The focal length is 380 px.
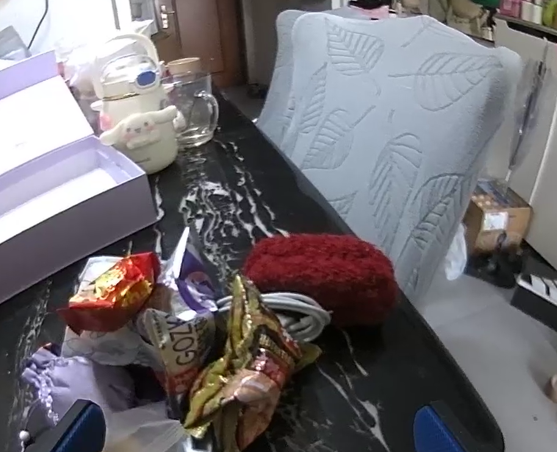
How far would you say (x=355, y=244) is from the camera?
0.818 feet

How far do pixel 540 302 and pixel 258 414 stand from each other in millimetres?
1355

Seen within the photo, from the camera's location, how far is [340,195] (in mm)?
550

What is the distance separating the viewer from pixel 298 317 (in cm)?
23.2

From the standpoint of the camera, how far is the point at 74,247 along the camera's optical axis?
0.335m

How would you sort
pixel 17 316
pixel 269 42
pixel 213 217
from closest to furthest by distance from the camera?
1. pixel 17 316
2. pixel 213 217
3. pixel 269 42

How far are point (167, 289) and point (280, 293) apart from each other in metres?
0.069

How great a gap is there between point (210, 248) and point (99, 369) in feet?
0.550

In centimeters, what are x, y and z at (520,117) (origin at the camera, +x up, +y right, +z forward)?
(50.6, 102.1, 132.0)

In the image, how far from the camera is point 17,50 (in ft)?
1.973

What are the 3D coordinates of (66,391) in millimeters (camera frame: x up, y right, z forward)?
(-93, -125, 179)

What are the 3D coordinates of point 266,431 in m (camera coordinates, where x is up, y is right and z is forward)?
(-0.119, -0.006, 0.196)

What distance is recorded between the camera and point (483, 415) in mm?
195

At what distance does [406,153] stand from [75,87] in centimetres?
55.9

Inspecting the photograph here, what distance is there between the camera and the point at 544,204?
4.287ft

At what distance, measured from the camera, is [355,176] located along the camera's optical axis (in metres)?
0.528

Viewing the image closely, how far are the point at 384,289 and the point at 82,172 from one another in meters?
0.471

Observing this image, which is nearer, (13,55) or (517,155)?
(13,55)

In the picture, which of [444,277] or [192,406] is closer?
[192,406]

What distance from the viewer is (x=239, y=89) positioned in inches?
152.82

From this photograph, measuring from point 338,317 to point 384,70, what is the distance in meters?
0.411

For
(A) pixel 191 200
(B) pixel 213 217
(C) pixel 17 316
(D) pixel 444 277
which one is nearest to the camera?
(C) pixel 17 316

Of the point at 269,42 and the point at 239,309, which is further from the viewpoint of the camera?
the point at 269,42
